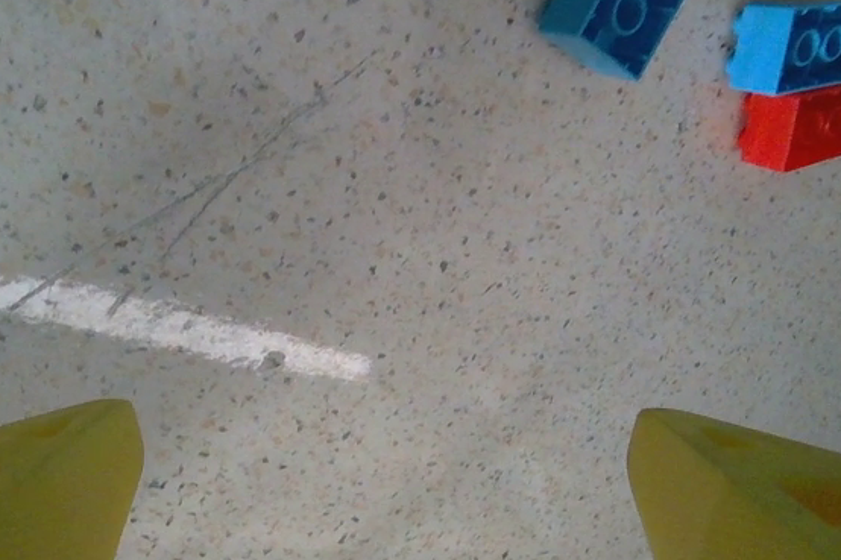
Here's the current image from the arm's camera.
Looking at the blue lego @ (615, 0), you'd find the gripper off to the left in this shot.
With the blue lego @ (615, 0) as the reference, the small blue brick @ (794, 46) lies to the right in the picture.
